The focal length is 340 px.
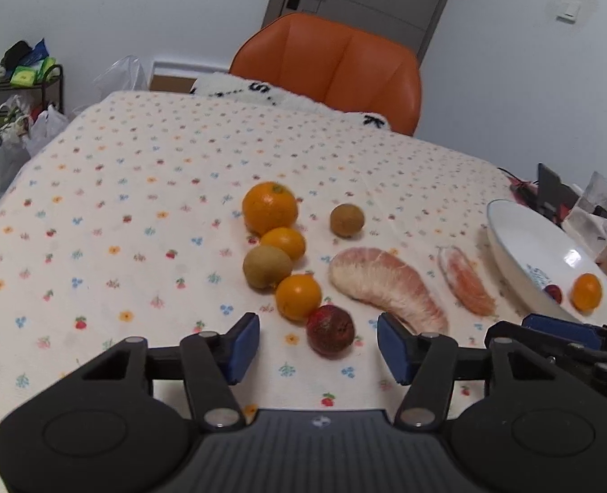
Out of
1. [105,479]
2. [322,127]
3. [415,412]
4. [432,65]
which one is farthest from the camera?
[432,65]

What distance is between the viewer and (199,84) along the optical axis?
0.69 meters

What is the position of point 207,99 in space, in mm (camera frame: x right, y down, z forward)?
(-138, -206, 426)

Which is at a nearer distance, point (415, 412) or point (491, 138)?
point (415, 412)

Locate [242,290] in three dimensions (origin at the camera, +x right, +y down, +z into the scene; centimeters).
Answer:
(-3.6, 2.5, 19.1)

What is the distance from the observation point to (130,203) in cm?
21.9

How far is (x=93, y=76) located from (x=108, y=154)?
61.54 inches

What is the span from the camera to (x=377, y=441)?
53 millimetres

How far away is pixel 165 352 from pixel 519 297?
274 mm

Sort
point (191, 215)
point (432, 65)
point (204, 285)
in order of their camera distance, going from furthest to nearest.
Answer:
point (432, 65)
point (191, 215)
point (204, 285)

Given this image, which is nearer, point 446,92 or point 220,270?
point 220,270

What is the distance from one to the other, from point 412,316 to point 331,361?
0.06 meters

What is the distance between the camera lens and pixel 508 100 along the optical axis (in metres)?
1.05

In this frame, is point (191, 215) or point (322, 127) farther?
point (322, 127)

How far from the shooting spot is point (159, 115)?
34.8 cm

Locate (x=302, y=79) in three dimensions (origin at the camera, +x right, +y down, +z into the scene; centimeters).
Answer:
(-0.7, -42.1, 77.2)

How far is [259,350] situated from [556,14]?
143.9cm

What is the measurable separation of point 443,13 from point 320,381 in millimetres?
1946

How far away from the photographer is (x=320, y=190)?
306 mm

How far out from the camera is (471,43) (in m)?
1.21

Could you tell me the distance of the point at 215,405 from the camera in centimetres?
6.6

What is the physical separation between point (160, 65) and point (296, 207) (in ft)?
5.17

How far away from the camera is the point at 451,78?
1.36 meters
